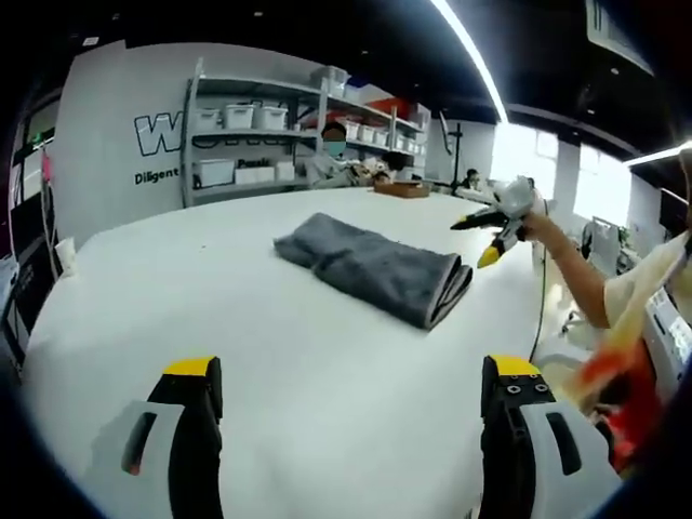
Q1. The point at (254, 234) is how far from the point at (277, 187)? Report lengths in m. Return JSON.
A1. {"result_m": 2.491}

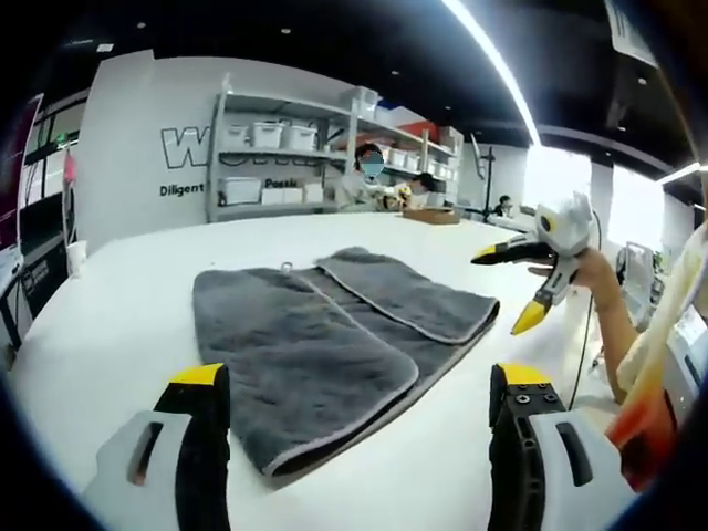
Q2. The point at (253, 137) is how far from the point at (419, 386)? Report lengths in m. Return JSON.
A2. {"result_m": 2.274}

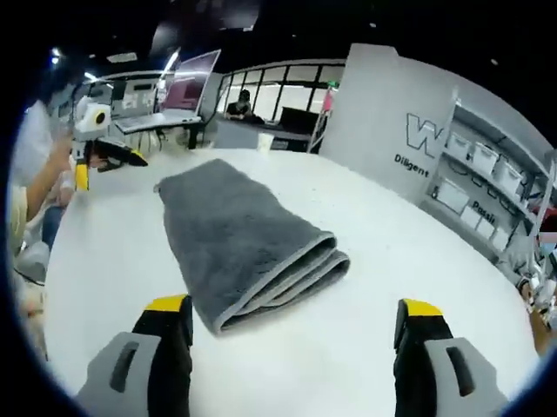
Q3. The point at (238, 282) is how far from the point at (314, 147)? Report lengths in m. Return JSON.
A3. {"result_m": 2.762}

